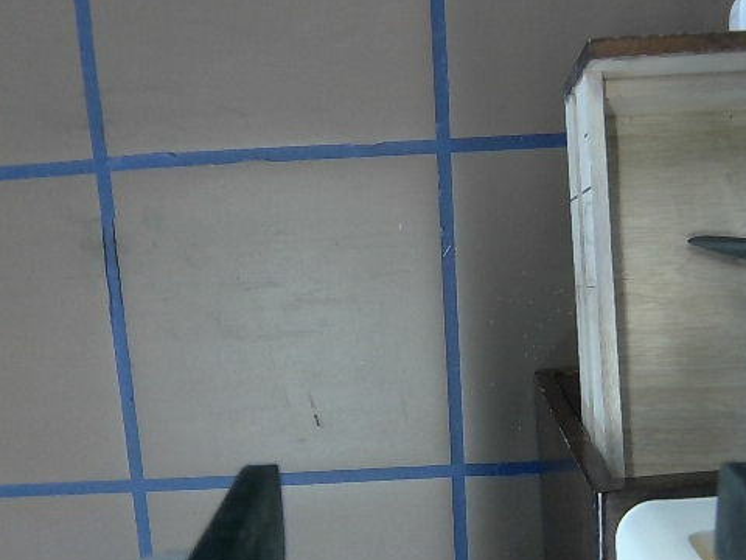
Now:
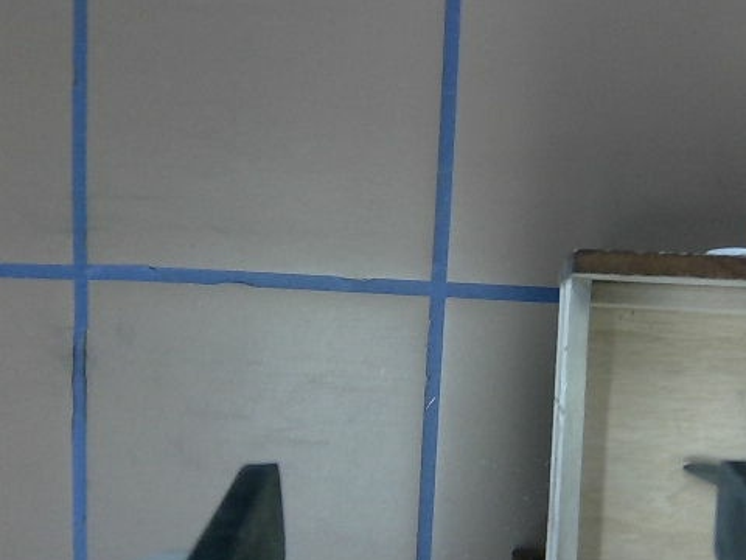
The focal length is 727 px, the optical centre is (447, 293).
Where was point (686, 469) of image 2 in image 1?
[689, 242]
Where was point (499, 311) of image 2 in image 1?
[500, 159]
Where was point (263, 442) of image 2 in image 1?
[296, 305]
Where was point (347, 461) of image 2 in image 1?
[376, 313]
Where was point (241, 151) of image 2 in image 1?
[246, 33]
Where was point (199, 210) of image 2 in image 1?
[212, 94]
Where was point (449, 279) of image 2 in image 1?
[452, 135]
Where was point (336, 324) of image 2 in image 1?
[353, 187]
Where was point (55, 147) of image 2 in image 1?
[62, 46]
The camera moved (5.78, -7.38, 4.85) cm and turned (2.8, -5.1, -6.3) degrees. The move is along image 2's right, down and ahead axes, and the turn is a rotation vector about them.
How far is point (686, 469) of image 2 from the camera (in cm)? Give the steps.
Match in image 1: (689, 242)
Lens distortion: small
Corrected for the turn = (689, 242) rotated by (-2.8, 5.1, 6.3) degrees = (765, 308)
Shift in y = 308 - 469 = -161 px
Pixels from centre = 308 - 293 = 15 px
Depth = (focal length * move down - pixels from centre * move ahead) / shift = (727 * (-7.38) - 15 * 4.85) / (-161) = (-5365.26 - 72.75) / (-161) = -5438.01 / (-161) = 33.8 cm
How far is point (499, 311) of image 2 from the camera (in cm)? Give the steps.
Match in image 1: (500, 159)
Lens distortion: small
Corrected for the turn = (500, 159) rotated by (-2.8, 5.1, 6.3) degrees = (577, 204)
Shift in y = 204 - 311 = -107 px
Pixels from centre = 204 - 293 = -89 px
Depth = (focal length * move down - pixels from centre * move ahead) / shift = (727 * (-7.38) - (-89) * 4.85) / (-107) = (-5365.26 - (-431.65)) / (-107) = -4933.61 / (-107) = 46.1 cm
